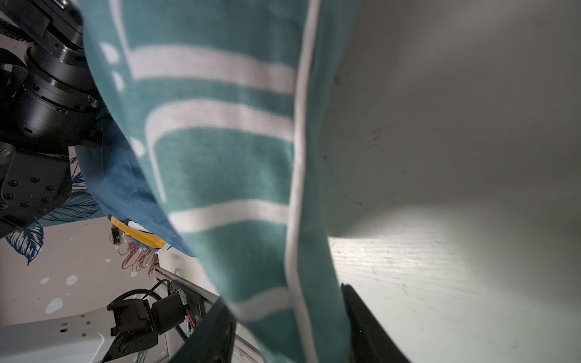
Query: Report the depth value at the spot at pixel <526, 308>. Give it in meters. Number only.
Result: 0.104
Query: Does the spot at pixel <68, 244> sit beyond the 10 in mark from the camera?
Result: Yes
